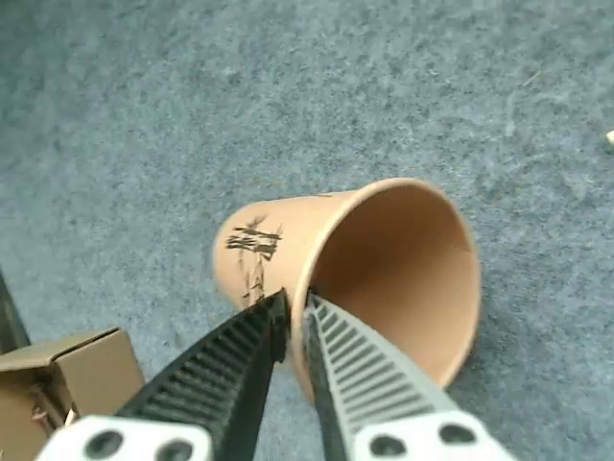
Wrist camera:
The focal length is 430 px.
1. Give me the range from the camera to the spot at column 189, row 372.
Somewhere near 9.4 centimeters.
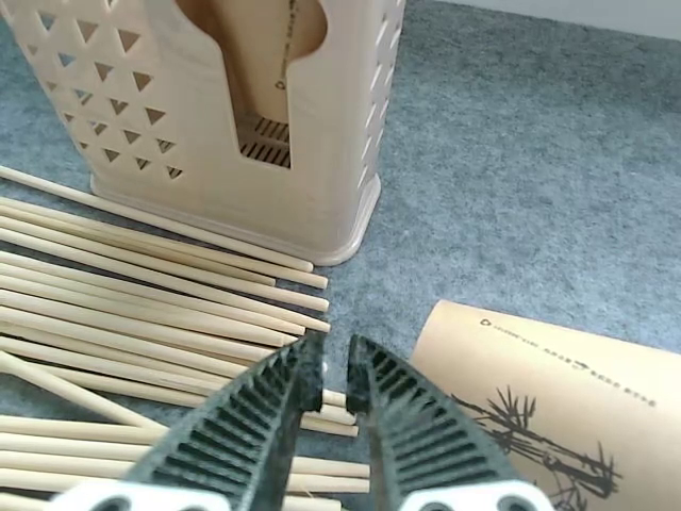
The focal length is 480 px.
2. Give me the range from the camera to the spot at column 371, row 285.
Somewhere near 22.4 centimeters.
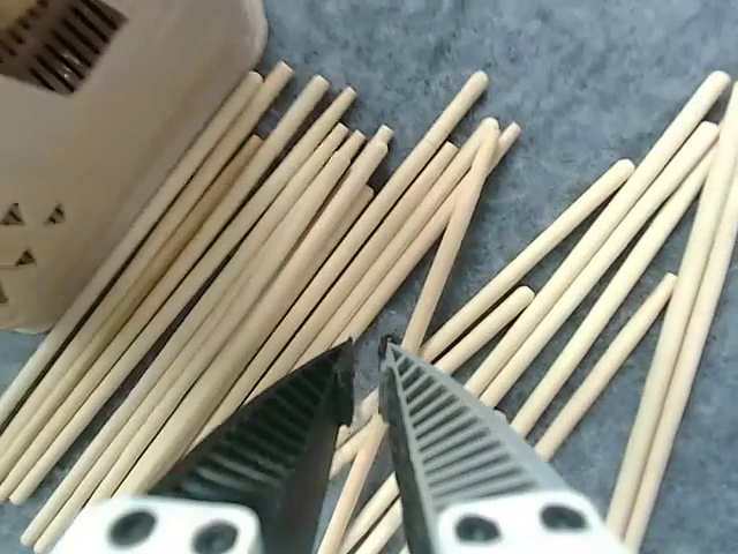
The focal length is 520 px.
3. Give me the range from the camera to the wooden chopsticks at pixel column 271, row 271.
Somewhere near 16.7 centimeters.
